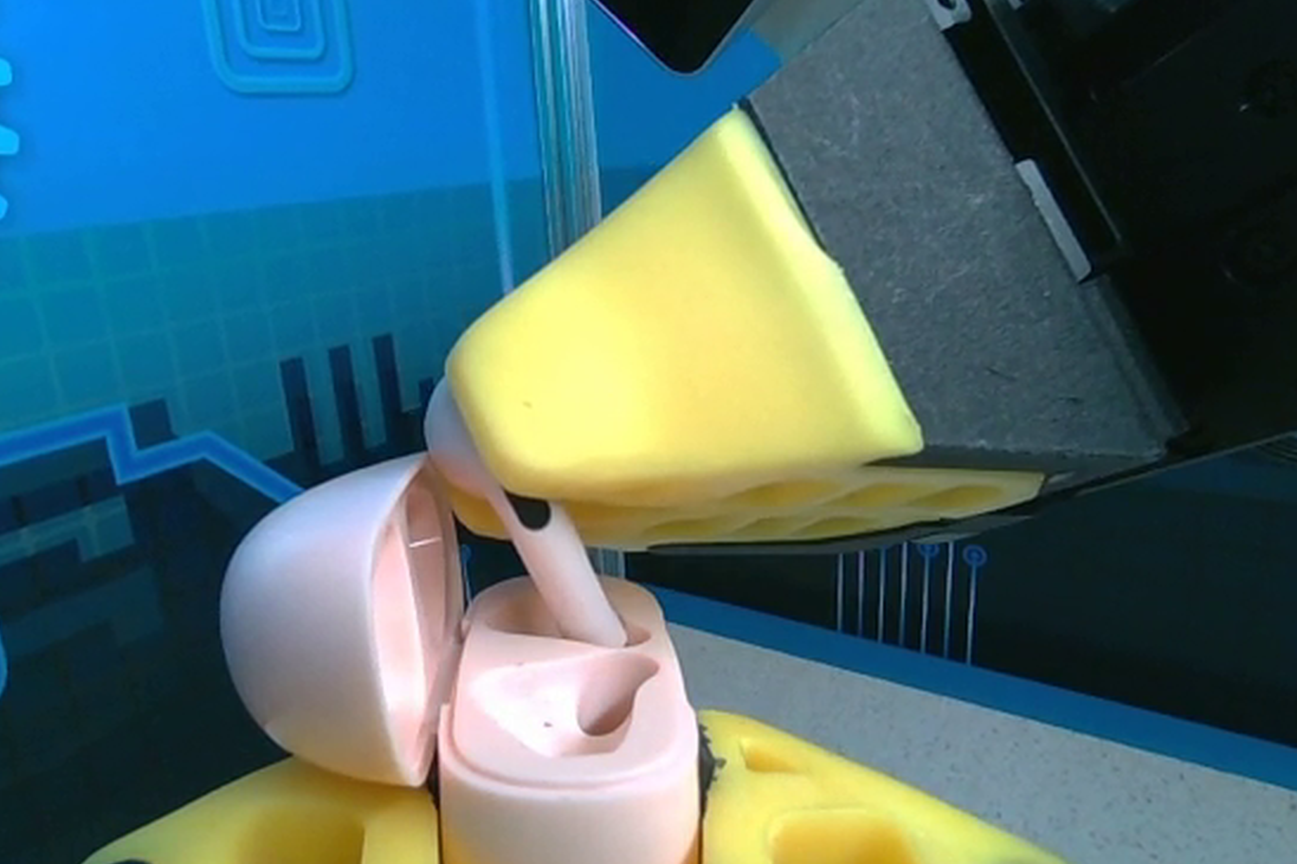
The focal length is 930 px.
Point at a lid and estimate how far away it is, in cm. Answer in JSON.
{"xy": [342, 590], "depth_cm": 6.6}
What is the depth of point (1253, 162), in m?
0.094
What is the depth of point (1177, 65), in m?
0.098
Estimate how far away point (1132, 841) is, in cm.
54.2
